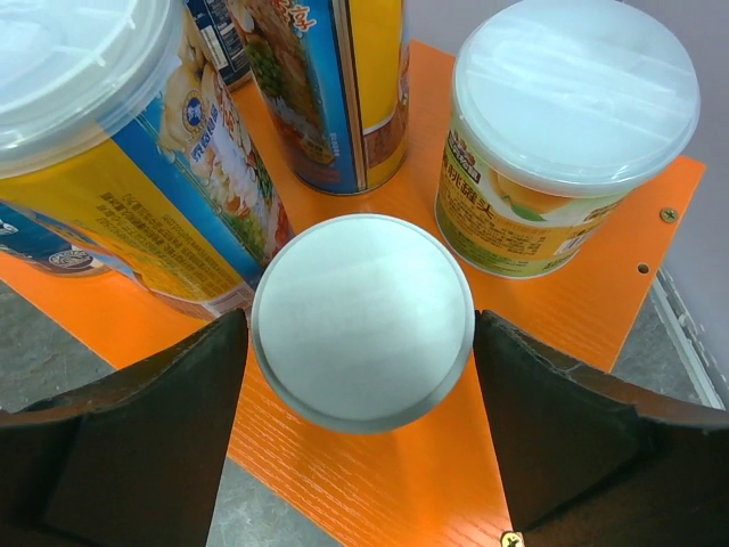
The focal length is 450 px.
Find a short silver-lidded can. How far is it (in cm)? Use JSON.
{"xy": [362, 301], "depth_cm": 12.9}
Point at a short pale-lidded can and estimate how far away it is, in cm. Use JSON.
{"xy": [570, 137], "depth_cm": 13.0}
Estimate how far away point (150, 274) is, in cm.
14.2
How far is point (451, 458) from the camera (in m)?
0.181
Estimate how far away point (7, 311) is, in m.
0.592
